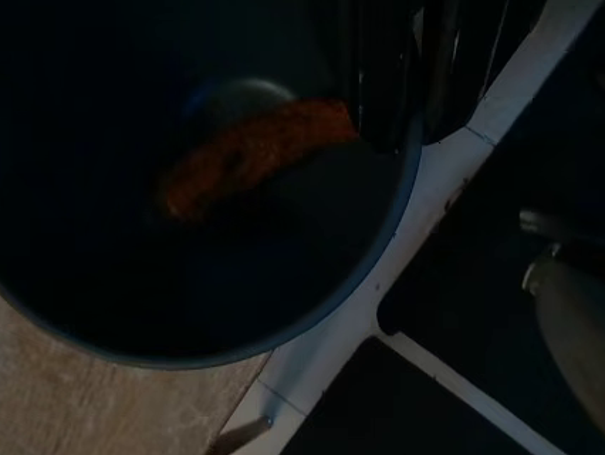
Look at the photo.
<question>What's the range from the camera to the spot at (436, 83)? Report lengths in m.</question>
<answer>0.080m</answer>
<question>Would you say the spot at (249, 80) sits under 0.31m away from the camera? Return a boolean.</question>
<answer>true</answer>
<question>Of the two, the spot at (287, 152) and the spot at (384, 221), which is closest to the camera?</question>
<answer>the spot at (384, 221)</answer>
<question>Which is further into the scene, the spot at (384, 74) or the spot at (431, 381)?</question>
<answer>the spot at (431, 381)</answer>
